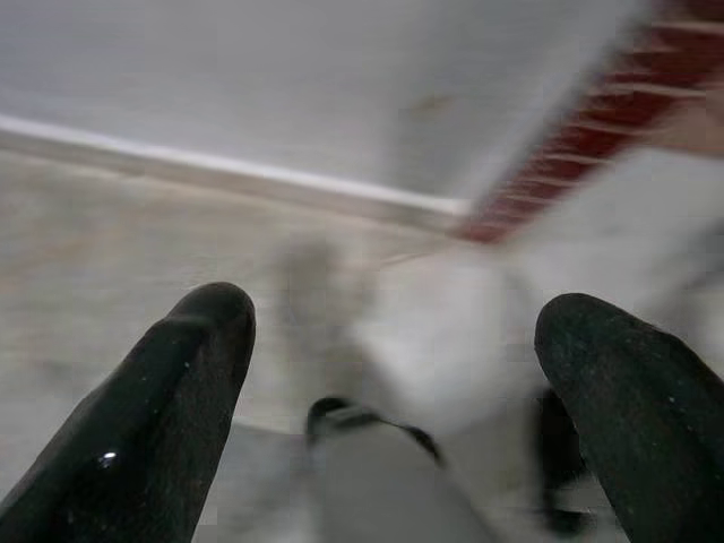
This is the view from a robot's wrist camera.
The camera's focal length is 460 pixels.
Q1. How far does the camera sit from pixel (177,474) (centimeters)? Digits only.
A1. 6.3

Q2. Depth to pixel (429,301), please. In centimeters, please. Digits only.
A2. 67.5

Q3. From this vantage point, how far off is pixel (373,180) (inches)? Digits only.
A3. 22.9

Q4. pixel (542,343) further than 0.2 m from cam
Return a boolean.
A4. False

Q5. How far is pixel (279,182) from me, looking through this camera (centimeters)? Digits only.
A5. 63.5

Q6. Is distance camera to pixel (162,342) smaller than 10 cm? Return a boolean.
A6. True

